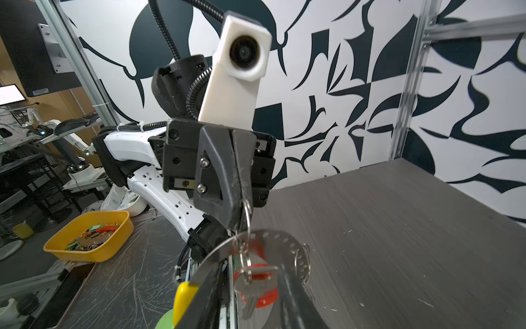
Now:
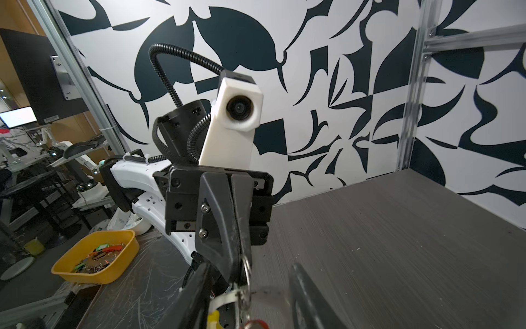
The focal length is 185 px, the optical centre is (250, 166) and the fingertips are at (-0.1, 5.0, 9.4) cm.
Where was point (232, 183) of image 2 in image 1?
[233, 137]
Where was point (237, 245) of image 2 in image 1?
[237, 192]
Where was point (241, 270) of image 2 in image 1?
[242, 214]
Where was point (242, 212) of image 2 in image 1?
[243, 163]
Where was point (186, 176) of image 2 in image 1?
[185, 129]
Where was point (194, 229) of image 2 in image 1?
[192, 187]
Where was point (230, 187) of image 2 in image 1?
[231, 140]
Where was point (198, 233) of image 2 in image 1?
[196, 189]
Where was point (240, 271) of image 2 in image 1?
[241, 216]
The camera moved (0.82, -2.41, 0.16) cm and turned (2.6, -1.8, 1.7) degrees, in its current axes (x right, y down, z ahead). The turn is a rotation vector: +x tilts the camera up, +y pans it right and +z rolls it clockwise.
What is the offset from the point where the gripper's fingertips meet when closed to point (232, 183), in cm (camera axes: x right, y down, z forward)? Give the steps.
In image 1: (233, 137)
Lens distortion: small, but non-square pixels can throw off triangulation
Estimated depth ≈ 15.3 cm
Right of the camera = (x - centre x) × depth / focal length = (232 - 250) × 15.3 / 185 = -1.5 cm
Down from the camera = (y - centre y) × depth / focal length = (183 - 166) × 15.3 / 185 = 1.4 cm
From the fingertips = (right, down, depth) - fingertips = (-1.5, 1.4, 15.3) - (-0.1, 5.0, 9.4) = (-1.4, -3.6, 5.9) cm
Is that point where the fingertips would close? no
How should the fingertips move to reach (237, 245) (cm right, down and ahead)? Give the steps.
In image 1: (237, 192)
Lens distortion: small
With the camera's turn undone = (237, 192) rotated by (-2.6, 1.8, -1.7) degrees = (244, 201)
Parallax in y = 201 - 245 = -44 px
Pixels from centre = 201 - 166 = 35 px
Depth = (focal length × move down - pixels from centre × move ahead) / parallax = (185 × (-2.41) - 35 × 0.16) / (-44) = (-445.85 - 5.6) / (-44) = -451.45 / (-44) = 10.3 cm
Right of the camera ≈ -0.7 cm
Down from the camera ≈ 4.2 cm
From the fingertips = (right, down, depth) - fingertips = (-0.7, 4.2, 10.3) - (-0.1, 5.0, 9.4) = (-0.6, -0.8, 0.9) cm
Is that point where the fingertips would close? maybe
